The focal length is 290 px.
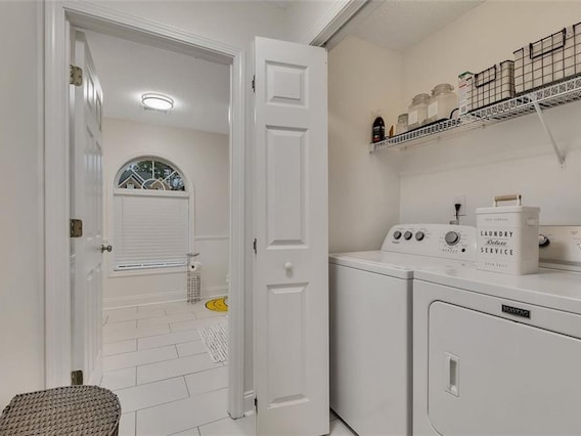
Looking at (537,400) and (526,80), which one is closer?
(537,400)

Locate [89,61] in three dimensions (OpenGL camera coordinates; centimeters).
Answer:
(-116, 90, -171)

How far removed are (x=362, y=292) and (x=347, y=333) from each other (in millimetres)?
290

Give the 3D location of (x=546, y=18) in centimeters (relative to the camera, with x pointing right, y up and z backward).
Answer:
(130, 100, -142)

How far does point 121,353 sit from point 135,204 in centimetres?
215

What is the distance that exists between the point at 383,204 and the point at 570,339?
1.46 meters

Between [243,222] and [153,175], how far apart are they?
3.05m

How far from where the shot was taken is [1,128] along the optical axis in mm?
1032

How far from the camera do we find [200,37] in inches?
64.6

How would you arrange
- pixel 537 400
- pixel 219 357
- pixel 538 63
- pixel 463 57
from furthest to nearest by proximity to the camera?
pixel 219 357 > pixel 463 57 > pixel 538 63 > pixel 537 400

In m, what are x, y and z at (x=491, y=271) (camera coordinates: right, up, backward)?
(0.77, -0.21, -1.09)

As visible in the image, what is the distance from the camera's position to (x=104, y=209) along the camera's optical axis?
3821mm

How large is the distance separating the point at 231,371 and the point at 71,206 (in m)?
1.25

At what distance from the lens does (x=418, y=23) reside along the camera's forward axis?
193 cm

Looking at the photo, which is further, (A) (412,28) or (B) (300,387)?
(A) (412,28)

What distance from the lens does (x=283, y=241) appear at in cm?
151

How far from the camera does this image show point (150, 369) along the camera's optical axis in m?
2.26

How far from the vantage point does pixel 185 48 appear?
1655mm

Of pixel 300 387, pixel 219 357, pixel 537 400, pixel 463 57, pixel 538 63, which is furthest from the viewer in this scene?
pixel 219 357

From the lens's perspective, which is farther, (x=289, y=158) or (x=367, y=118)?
(x=367, y=118)

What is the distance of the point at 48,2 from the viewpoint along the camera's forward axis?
1350 millimetres

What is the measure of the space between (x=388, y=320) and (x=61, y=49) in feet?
6.42

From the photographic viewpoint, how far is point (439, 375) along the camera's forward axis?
41.7 inches
